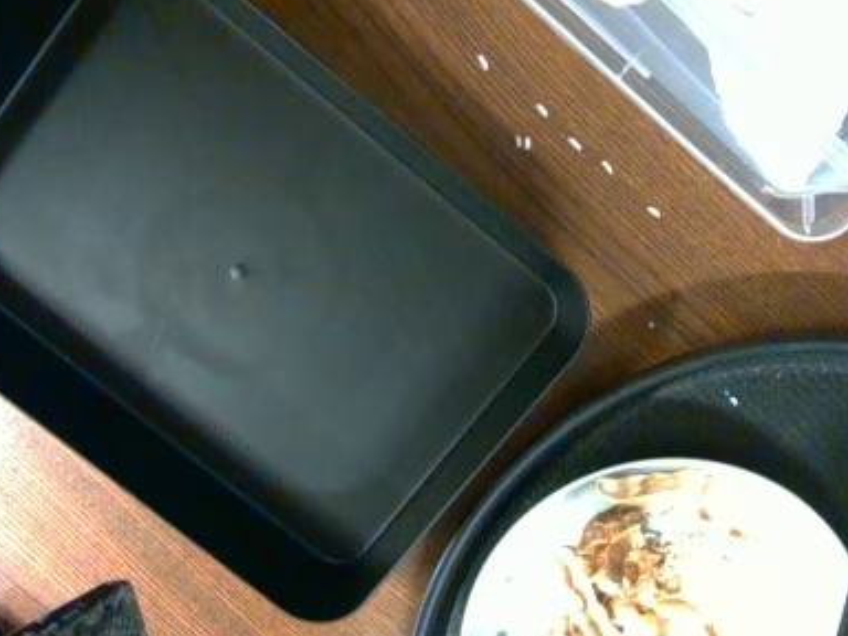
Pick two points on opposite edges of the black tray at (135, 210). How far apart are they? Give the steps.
Real size ~ 19.4 cm
Edge pixels: (65, 439), (338, 81)
Size in pixels = sqrt((338 - 65)**2 + (439 - 81)**2) = 450 px
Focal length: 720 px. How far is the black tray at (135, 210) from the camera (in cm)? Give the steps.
Depth = focal length * real size / size in pixels = 720 * 19.4 / 450 = 31.0 cm
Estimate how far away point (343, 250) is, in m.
0.324
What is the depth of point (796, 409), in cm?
33.0
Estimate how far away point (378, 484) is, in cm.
33.9
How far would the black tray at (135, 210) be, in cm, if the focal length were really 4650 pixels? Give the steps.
Depth = focal length * real size / size in pixels = 4650 * 19.4 / 450 = 200.5 cm
